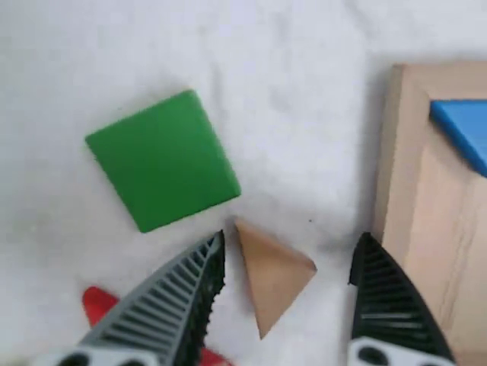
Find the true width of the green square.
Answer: 3.6 cm
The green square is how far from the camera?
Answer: 10.4 cm
